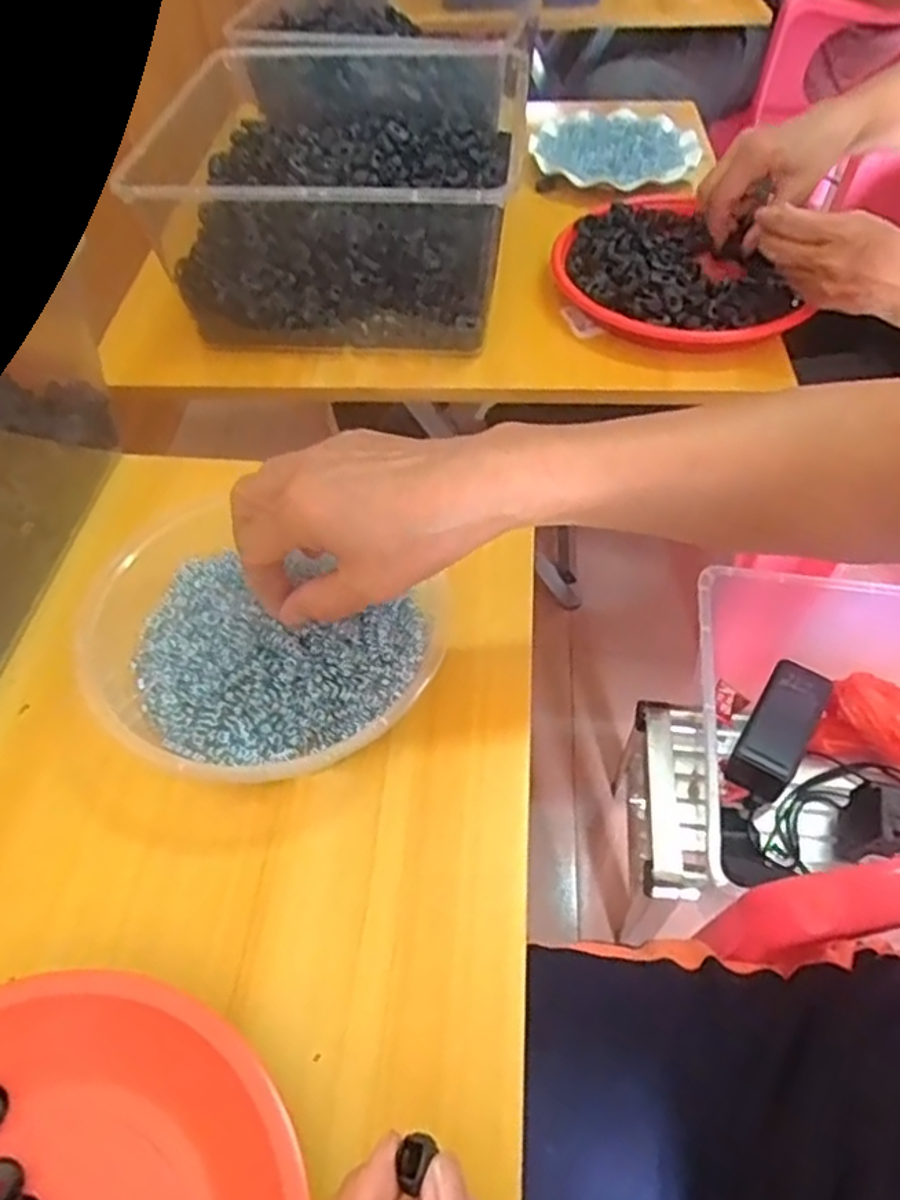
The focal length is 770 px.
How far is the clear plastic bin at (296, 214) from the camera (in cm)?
71.0
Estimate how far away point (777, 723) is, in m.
0.70
